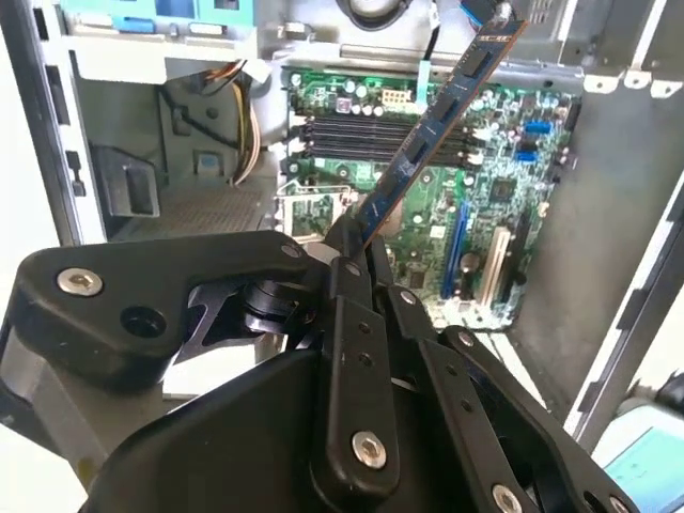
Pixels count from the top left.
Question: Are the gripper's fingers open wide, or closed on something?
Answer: Closed on something

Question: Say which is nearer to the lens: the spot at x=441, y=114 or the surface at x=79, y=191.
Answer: It's the spot at x=441, y=114.

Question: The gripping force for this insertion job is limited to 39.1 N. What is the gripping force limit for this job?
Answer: 39.1 N

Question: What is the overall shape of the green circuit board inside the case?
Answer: Roughly rectangular

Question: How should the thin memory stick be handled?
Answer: Hold it by its edges and avoid touching the metal contacts.

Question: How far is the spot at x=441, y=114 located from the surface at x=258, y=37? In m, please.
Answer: Estimated: 0.113 m.

